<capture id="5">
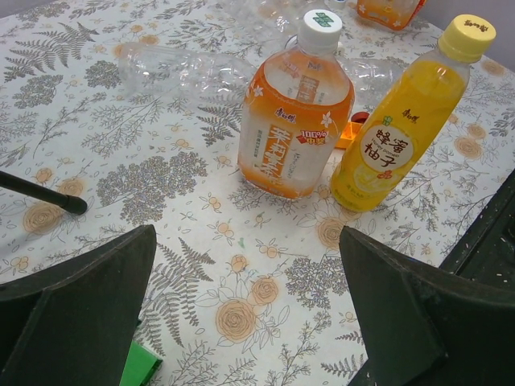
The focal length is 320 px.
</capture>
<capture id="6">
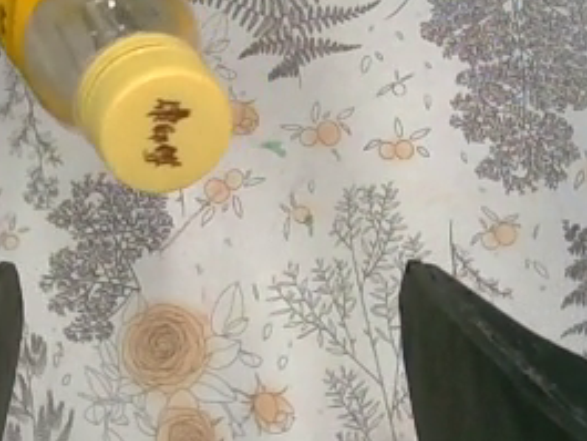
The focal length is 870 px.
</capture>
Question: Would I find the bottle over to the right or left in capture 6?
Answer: left

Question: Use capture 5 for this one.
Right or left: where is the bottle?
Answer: right

